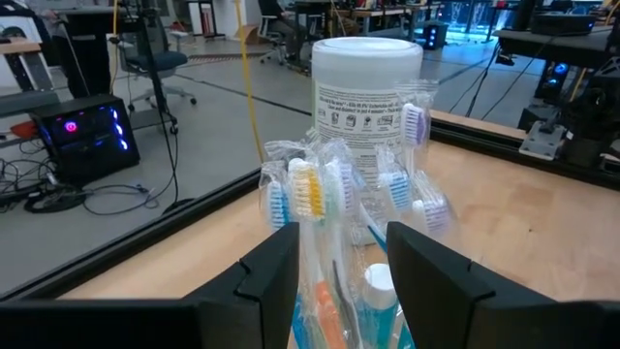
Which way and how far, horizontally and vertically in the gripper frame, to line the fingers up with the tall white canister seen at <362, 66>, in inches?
It's 1.2 inches right and 2.1 inches up.
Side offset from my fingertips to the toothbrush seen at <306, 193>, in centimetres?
I'd say 1.3 centimetres left.
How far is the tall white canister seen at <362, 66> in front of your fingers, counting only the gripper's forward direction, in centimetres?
Something like 17.8 centimetres.
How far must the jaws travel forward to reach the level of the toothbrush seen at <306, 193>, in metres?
Estimated 0.033 metres.
